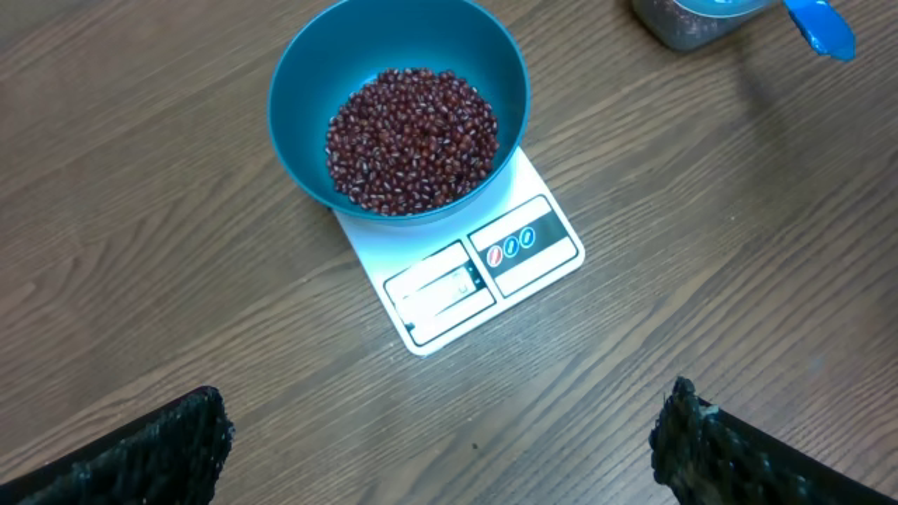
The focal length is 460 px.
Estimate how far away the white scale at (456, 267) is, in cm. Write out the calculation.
Physical size ≈ 15.2 cm
Opposite edges: (375, 288), (550, 193)
Apparent size = √((550 − 375)² + (288 − 193)²) = 199 px
Depth = focal length × physical size ÷ apparent size = 460 × 15.2 ÷ 199 = 35.1 cm
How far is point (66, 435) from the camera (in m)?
0.343
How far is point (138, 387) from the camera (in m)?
0.350
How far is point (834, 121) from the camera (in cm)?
37.5
